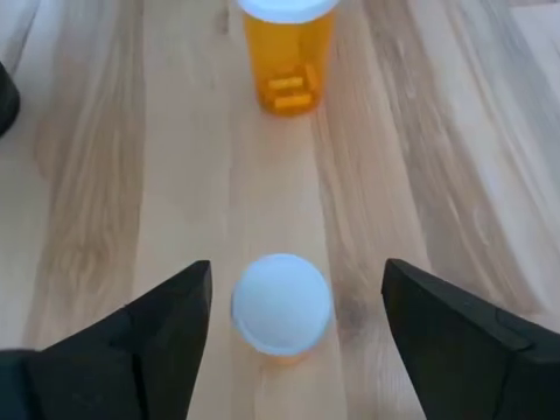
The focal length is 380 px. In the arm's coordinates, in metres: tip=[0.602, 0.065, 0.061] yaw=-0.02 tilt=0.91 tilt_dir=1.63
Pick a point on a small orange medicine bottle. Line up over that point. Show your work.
Small orange medicine bottle: pixel (288, 25)
Going straight down, the gripper lands at: (303, 325)
Gap right in the image ≈ 0.000 m
Gap up in the image ≈ 0.104 m
Image right, in the arm's axes = (cos(yaw), sin(yaw)) = (cos(-0.02), sin(-0.02)) = (1.000, -0.020)
Image up, in the arm's axes = (-sin(yaw), cos(yaw)) = (0.020, 1.000)
Move = gap right · image right + gap up · image up = 0.000 · (1.000, -0.020) + 0.104 · (0.020, 1.000) = (0.002, 0.104) m
Goal = tip + move = (0.602, 0.065) + (0.002, 0.104) = (0.604, 0.169) m
Length of the move = √(0.002² + 0.104²) = 0.104 m
Lined up before the move (within 0.02 m)? 0.104 ≥ 0.02, so no
